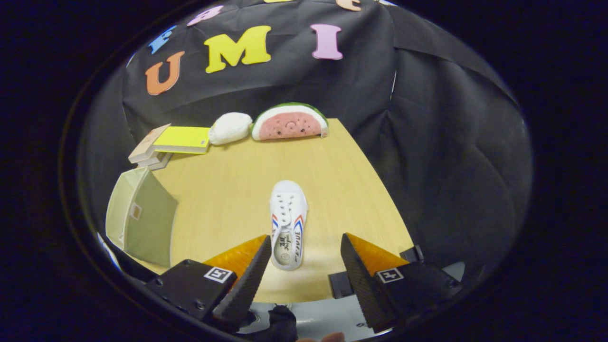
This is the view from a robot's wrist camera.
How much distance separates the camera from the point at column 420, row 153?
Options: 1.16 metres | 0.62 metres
0.62 metres
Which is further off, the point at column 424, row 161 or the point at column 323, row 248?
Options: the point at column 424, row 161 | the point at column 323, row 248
the point at column 424, row 161
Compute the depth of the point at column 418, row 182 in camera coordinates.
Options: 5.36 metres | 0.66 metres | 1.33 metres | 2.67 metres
0.66 metres
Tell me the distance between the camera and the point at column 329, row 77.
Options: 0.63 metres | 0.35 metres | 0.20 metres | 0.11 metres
0.63 metres
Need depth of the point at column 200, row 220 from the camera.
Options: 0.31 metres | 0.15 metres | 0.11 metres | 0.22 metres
0.31 metres
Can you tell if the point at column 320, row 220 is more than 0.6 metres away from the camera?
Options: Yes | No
No
